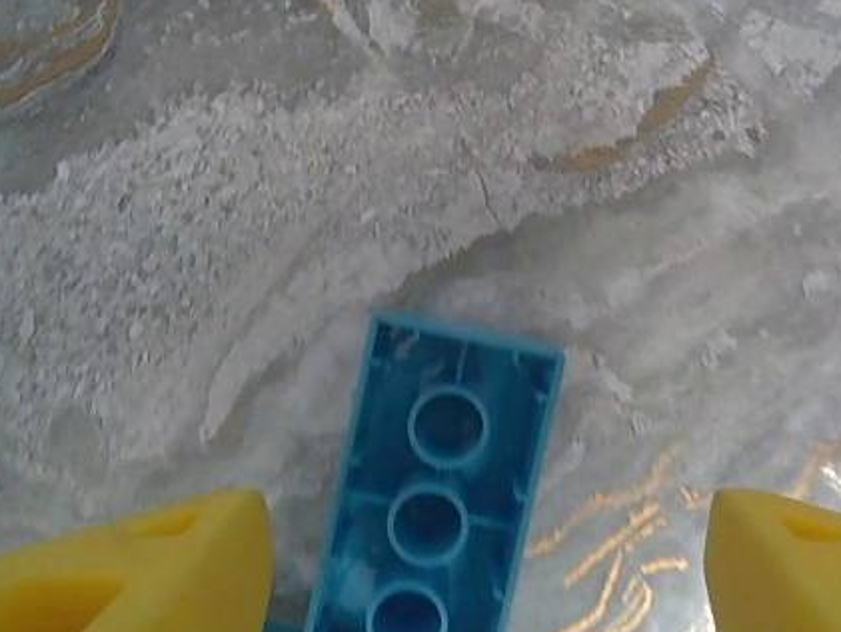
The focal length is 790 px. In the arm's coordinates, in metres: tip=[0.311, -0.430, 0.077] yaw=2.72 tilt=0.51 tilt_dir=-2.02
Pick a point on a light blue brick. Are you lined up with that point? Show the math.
Light blue brick: at (438, 531)
Where the gripper would land: (484, 466)
Error right in the image ≈ -0.008 m
Error up in the image ≈ -0.010 m
Image right, in the arm's axes = (cos(yaw), sin(yaw)) = (cos(2.72), sin(2.72)) = (-0.912, 0.409)
Image up, in the arm's axes = (-sin(yaw), cos(yaw)) = (-0.409, -0.912)
Move = error right · image right + error up · image up = -0.008 · (-0.912, 0.409) + (-0.010) · (-0.409, -0.912) = (0.011, 0.006) m
New position = tip + move = (0.311, -0.430) + (0.011, 0.006) = (0.322, -0.424) m
Distance to move = √(0.011² + 0.006²) = 0.013 m
Lined up (within 0.02 m)? 0.013 < 0.02, so yes
